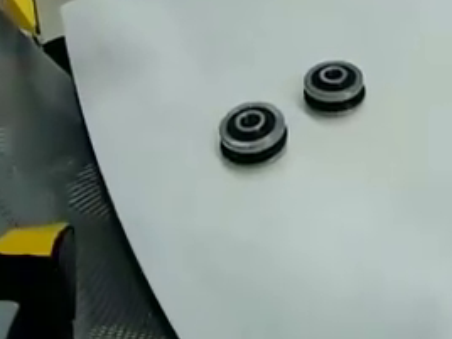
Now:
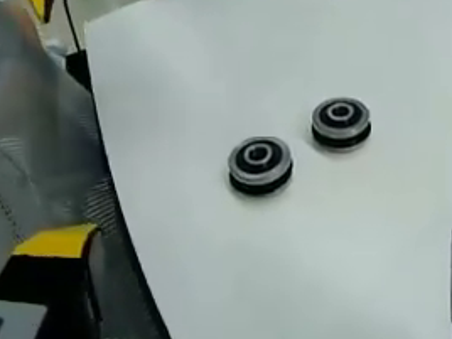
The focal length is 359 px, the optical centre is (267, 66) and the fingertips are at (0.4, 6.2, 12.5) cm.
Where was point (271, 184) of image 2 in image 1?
[264, 152]
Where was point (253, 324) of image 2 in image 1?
[256, 303]
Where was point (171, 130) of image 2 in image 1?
[155, 104]
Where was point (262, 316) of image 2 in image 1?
[265, 293]
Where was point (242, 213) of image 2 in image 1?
[235, 183]
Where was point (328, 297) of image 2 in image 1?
[333, 270]
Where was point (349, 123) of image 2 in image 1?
[343, 87]
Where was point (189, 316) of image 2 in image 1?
[183, 296]
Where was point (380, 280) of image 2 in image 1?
[386, 251]
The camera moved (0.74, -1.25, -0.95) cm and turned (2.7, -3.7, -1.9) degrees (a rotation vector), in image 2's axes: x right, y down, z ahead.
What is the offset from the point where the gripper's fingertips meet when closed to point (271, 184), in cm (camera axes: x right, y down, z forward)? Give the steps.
Same point in image 1: (264, 152)
Lens distortion: too large to triangulate
Depth: about 21.6 cm
Right of the camera: about 0.2 cm
Down from the camera: about 7.4 cm
Offset = (right, down, depth) - fingertips = (0.2, 7.4, 21.6) - (0.4, 6.2, 12.5) = (-0.2, 1.2, 9.1) cm
Between the fingers? no
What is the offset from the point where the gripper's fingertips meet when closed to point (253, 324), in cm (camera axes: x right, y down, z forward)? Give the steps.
Same point in image 1: (256, 303)
Lens distortion: noticeable, but triangulation still works here
Corrected for the turn = (256, 303) rotated by (-2.7, 3.7, 1.9) degrees = (271, 328)
Disparity in x = 271 - 253 = 18 px
Pixels from centre = 271 - 267 = 4 px
Depth = (focal length * move right - pixels from centre * move ahead) / disparity = (359 * 0.74 - 4 * (-0.95)) / 18 = (265.66 - (-3.8)) / 18 = 269.46 / 18 = 15.0 cm
Right of the camera: about -0.7 cm
Down from the camera: about 13.4 cm
Offset = (right, down, depth) - fingertips = (-0.7, 13.4, 15.0) - (0.4, 6.2, 12.5) = (-1.1, 7.2, 2.5) cm
Between the fingers? no
